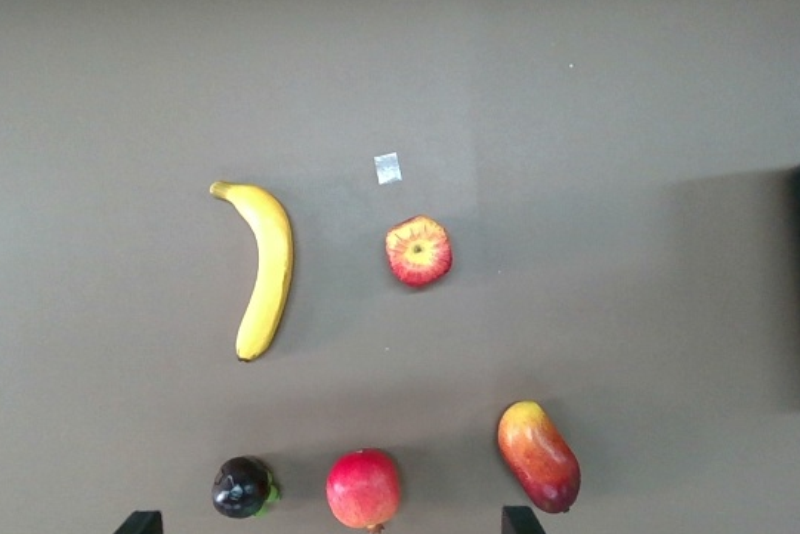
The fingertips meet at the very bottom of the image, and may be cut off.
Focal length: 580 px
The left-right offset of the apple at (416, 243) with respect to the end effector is 5.1 cm to the right.
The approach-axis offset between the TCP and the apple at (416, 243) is 39.8 cm.
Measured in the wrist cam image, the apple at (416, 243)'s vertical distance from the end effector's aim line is 8.7 cm up.
